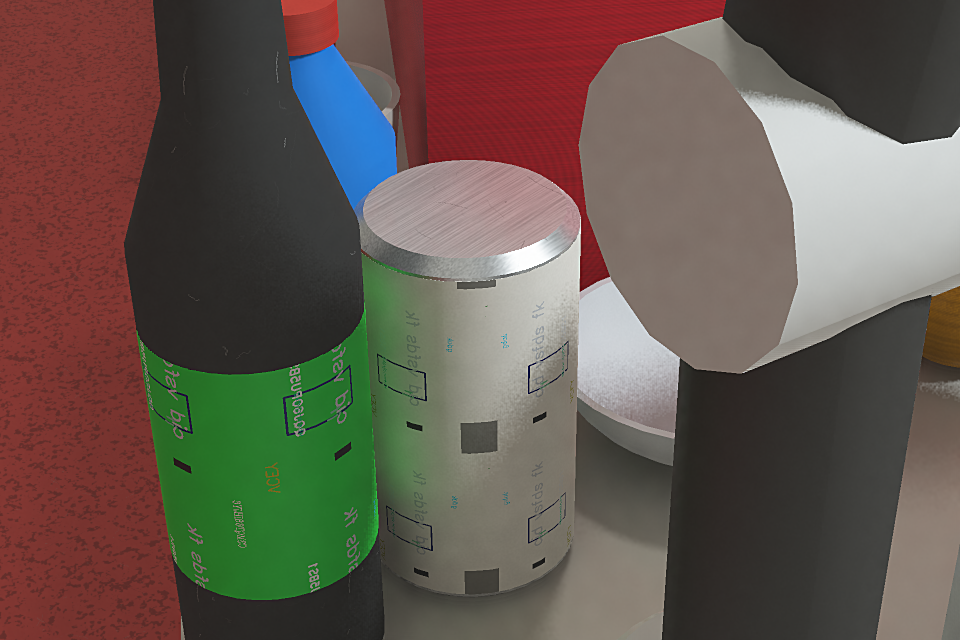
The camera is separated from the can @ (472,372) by 44cm.
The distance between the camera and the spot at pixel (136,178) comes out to 210cm.
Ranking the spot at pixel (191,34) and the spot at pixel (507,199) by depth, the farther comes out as the spot at pixel (507,199).
